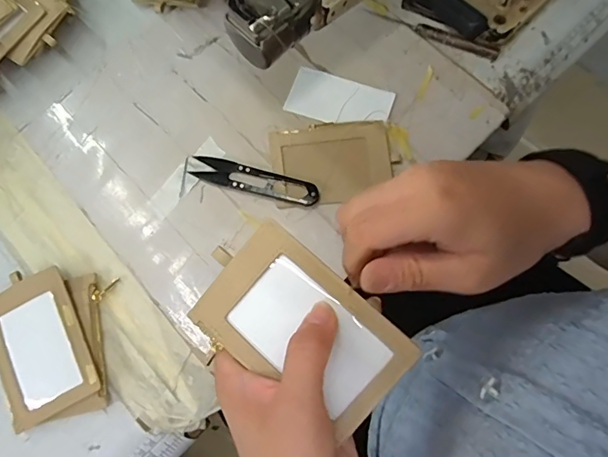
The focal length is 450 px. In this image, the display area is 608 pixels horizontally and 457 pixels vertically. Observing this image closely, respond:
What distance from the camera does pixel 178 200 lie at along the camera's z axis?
416 millimetres

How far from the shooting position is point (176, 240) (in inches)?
16.07

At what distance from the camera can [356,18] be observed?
0.466 metres

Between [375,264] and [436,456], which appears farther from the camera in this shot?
[436,456]

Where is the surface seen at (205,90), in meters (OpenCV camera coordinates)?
(-0.097, -0.136, 0.444)

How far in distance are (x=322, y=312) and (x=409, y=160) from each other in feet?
0.777

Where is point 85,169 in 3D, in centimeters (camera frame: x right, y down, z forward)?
(-20.5, -5.5, 42.3)

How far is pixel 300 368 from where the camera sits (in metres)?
0.217

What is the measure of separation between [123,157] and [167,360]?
0.630 feet

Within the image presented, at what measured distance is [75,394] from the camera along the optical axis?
1.160 feet

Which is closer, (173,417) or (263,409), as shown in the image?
(263,409)

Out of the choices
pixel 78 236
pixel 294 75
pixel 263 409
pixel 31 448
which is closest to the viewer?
pixel 263 409

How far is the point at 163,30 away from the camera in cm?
45.9

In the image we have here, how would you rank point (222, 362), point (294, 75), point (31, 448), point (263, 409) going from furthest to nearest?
1. point (294, 75)
2. point (31, 448)
3. point (222, 362)
4. point (263, 409)

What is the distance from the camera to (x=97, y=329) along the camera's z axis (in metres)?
0.381

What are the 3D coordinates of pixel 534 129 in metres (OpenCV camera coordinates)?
(0.720, -0.309, 1.415)

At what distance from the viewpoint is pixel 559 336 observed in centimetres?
27.9

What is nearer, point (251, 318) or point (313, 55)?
point (251, 318)

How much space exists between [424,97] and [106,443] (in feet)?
1.365

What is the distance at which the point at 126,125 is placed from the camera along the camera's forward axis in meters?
0.435

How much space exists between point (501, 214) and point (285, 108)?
26.9 cm

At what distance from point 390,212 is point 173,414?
0.258 meters

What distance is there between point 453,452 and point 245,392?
0.139 meters
